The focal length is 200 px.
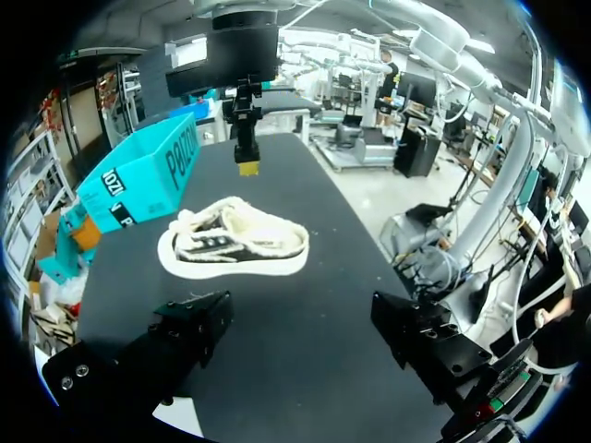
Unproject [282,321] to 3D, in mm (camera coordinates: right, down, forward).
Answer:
(-26, 131, 250)

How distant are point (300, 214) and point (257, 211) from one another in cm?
12.6

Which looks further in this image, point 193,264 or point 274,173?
point 274,173

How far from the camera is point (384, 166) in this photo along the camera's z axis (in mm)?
2041

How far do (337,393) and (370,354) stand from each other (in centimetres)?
7.1

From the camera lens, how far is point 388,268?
1.032 feet

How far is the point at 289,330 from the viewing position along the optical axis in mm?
241

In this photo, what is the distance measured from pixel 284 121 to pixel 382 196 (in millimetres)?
2097

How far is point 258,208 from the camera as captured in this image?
41.1 centimetres

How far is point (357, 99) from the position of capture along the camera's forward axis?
3.17m

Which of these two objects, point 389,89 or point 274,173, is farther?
point 389,89

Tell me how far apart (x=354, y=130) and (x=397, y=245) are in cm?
170.7

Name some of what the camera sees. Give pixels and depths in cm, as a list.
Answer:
- teal shoebox (143, 176): 30.1 cm
- shoe (235, 242): 23.6 cm

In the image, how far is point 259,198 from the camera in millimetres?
432

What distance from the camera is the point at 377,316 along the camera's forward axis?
96mm

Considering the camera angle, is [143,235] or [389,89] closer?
[143,235]

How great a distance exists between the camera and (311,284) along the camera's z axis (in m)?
0.29

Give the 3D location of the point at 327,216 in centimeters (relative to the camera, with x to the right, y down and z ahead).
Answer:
(5.5, -2.2, 40.0)
